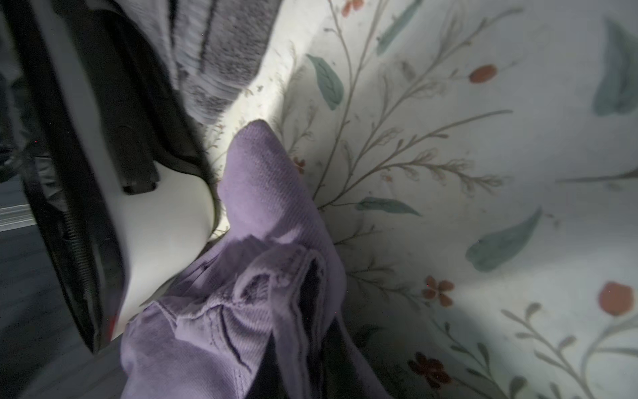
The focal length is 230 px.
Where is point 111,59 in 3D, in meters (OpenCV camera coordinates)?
(-0.172, -0.109, 0.175)

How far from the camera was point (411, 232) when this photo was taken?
0.117 metres

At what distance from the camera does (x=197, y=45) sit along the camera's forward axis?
4.73 inches

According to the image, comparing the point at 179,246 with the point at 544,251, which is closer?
the point at 544,251

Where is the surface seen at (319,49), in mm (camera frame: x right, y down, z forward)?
(0, -78, 125)

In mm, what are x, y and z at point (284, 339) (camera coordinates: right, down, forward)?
(-11, 40, 69)

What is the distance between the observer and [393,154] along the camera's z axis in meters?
0.114

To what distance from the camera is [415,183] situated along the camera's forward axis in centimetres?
11.1

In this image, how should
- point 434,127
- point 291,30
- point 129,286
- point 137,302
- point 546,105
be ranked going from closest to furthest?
point 546,105, point 434,127, point 291,30, point 129,286, point 137,302

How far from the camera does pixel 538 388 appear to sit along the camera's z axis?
10.0 cm

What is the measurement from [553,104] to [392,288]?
9.9cm

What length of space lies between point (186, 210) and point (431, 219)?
18.2cm

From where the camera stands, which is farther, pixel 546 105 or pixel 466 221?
pixel 466 221

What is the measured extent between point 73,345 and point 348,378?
0.946 m

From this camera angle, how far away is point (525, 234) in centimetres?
9.2

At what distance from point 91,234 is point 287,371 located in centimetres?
15.0

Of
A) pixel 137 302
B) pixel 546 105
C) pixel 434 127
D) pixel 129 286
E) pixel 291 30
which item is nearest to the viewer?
pixel 546 105

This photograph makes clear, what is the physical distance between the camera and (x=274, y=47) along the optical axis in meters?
0.143

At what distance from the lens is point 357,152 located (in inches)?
4.92

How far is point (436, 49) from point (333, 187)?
79 millimetres

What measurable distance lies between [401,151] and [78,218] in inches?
7.50

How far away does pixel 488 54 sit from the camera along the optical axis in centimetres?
8.6

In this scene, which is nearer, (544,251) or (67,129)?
(544,251)
